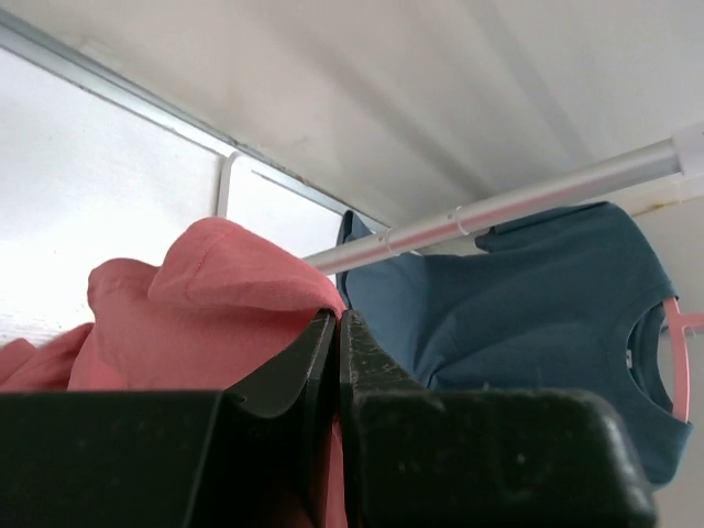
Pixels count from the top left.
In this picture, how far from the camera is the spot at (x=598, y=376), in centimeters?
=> 61.0 centimeters
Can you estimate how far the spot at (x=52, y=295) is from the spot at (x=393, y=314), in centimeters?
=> 50.6 centimeters
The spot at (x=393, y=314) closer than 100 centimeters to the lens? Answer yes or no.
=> yes
